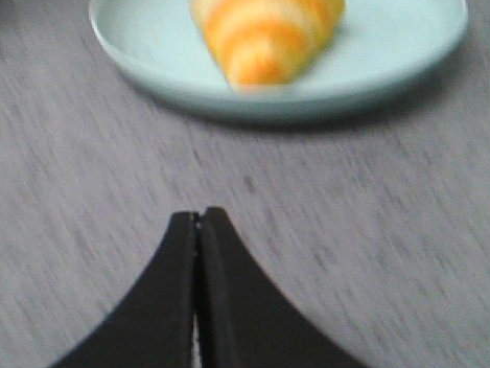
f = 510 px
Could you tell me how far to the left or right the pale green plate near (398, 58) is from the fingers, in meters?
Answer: 0.104 m right or so.
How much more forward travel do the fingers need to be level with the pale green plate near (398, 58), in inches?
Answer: 6.4 in ahead.
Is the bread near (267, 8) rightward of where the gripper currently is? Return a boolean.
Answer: True
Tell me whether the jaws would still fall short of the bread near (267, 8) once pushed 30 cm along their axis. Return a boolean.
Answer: False
